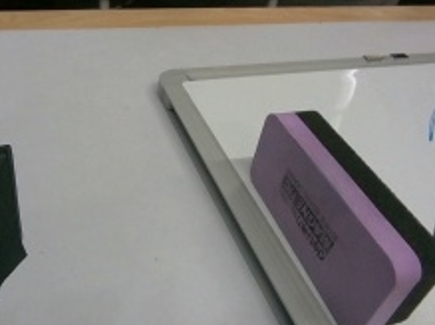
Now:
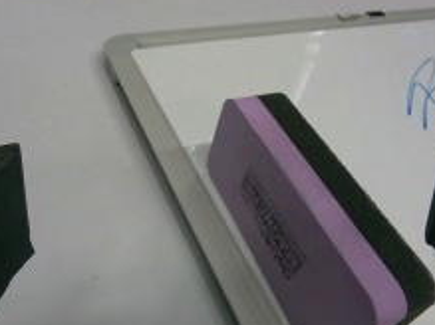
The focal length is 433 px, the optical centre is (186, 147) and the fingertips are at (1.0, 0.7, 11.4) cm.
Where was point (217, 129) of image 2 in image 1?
[260, 140]
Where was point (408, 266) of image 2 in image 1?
[422, 241]
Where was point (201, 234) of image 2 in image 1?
[246, 228]
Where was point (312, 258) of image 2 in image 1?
[342, 237]
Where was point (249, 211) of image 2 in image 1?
[287, 206]
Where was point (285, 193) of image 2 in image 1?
[318, 185]
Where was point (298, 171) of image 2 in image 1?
[330, 167]
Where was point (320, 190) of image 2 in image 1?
[348, 182]
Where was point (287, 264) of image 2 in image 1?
[320, 247]
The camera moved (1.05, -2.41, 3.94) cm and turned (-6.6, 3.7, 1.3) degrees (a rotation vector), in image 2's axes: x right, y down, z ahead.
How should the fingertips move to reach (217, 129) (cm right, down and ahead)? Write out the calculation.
In image 1: (260, 140)
Lens distortion: small
Corrected for the turn = (260, 140) rotated by (6.6, -3.7, -1.3) degrees = (231, 89)
Parallax in y = 89 - 129 = -40 px
Pixels from centre = 89 - 147 = -58 px
Depth = (focal length * move down - pixels from centre * move ahead) / parallax = (433 * (-2.41) - (-58) * 3.94) / (-40) = (-1043.53 - (-228.52)) / (-40) = -815.01 / (-40) = 20.4 cm
Right of the camera = (x - centre x) * depth / focal length = (217 - 186) * 20.4 / 433 = 1.5 cm
Down from the camera = (y - centre y) * depth / focal length = (129 - 147) * 20.4 / 433 = -0.8 cm
Offset = (right, down, depth) - fingertips = (1.5, -0.8, 20.4) - (1.0, 0.7, 11.4) = (0.5, -1.5, 9.0) cm
Would the fingertips close on that exact spot? no
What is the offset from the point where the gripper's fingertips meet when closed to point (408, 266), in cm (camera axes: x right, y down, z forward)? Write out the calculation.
In image 1: (422, 241)
Lens distortion: small
Corrected for the turn = (422, 241) rotated by (6.6, -3.7, -1.3) degrees = (385, 183)
Parallax in y = 183 - 266 = -83 px
Pixels from centre = 183 - 147 = 36 px
Depth = (focal length * move down - pixels from centre * move ahead) / parallax = (433 * (-2.41) - 36 * 3.94) / (-83) = (-1043.53 - 141.84) / (-83) = -1185.37 / (-83) = 14.3 cm
Right of the camera = (x - centre x) * depth / focal length = (408 - 186) * 14.3 / 433 = 7.3 cm
Down from the camera = (y - centre y) * depth / focal length = (266 - 147) * 14.3 / 433 = 3.9 cm
Offset = (right, down, depth) - fingertips = (7.3, 3.9, 14.3) - (1.0, 0.7, 11.4) = (6.3, 3.2, 2.9) cm
Would the fingertips close on that exact spot? no
